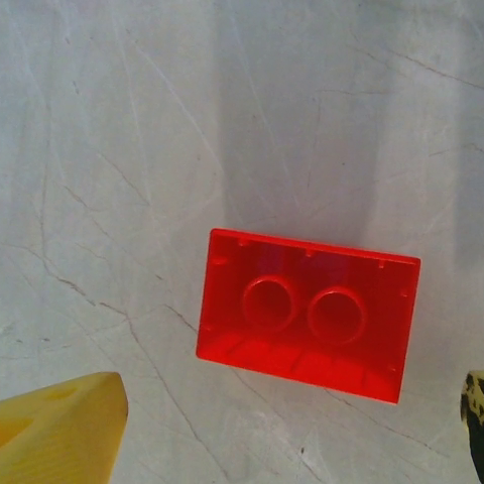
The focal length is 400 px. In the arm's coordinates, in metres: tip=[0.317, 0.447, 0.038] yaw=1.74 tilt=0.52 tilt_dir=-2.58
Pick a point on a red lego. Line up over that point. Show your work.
Red lego: at (309, 313)
Where the gripper would land: (293, 392)
Gap right in the picture ≈ 0.004 m
Gap up in the picture ≈ 0.019 m
Picture right, in the arm's axes = (cos(yaw), sin(yaw)) = (cos(1.74), sin(1.74)) = (-0.168, 0.986)
Picture up, in the arm's axes = (-sin(yaw), cos(yaw)) = (-0.986, -0.168)
Move = gap right × picture right + gap up × picture up = 0.004 × (-0.168, 0.986) + 0.019 × (-0.986, -0.168) = (-0.019, 0.001) m
Goal = tip + move = (0.317, 0.447) + (-0.019, 0.001) = (0.298, 0.448) m
Length of the move = √((-0.019)² + 0.001²) = 0.019 m
Lined up to begin with (within 0.02 m)? 0.019 < 0.02, so yes
